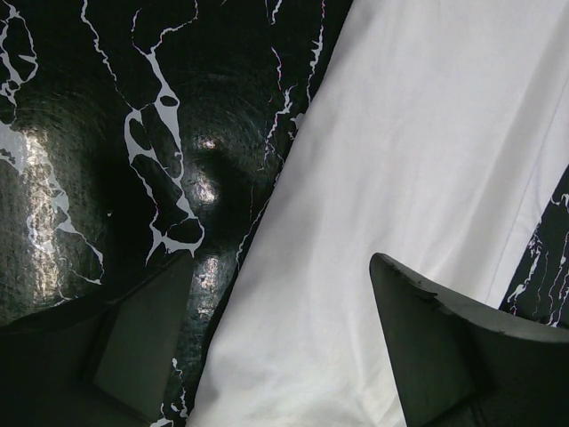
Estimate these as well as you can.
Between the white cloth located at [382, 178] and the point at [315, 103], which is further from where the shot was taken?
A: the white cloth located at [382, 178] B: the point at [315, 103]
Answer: A
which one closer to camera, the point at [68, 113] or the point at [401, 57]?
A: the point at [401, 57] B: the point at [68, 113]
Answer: B
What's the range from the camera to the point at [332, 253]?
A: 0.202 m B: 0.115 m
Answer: A
